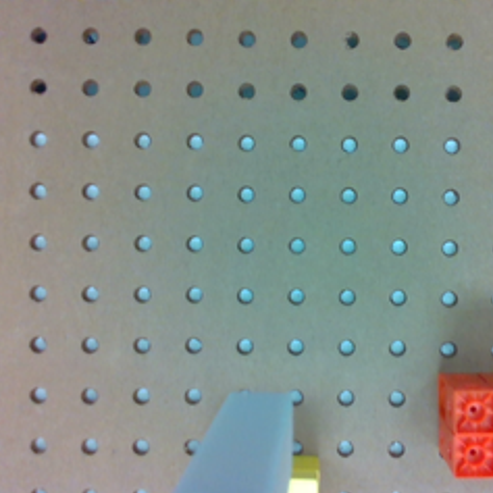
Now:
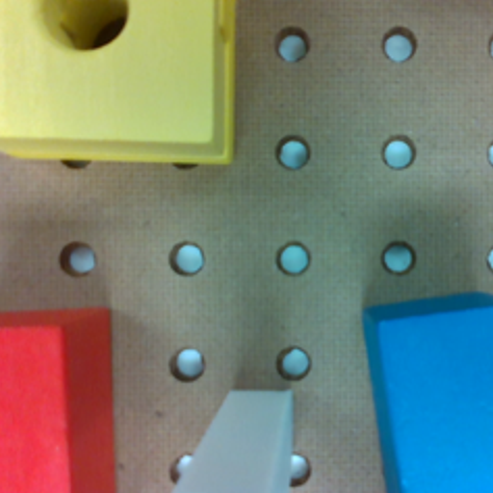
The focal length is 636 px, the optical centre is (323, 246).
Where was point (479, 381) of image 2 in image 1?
out of view
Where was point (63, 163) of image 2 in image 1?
out of view
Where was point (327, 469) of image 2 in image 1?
out of view
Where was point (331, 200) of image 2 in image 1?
out of view
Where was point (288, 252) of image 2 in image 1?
out of view
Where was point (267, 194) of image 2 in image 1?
out of view
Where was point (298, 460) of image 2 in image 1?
out of view
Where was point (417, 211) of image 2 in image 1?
out of view
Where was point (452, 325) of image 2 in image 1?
out of view
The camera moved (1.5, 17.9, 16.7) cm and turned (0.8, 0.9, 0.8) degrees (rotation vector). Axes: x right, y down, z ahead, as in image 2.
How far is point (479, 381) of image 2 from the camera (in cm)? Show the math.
Same point in image 1: out of view, so can't triangulate
Depth by eye: about 12.4 cm
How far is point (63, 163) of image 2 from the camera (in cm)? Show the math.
Same point in image 1: out of view, so can't triangulate
Depth by eye: about 15.0 cm
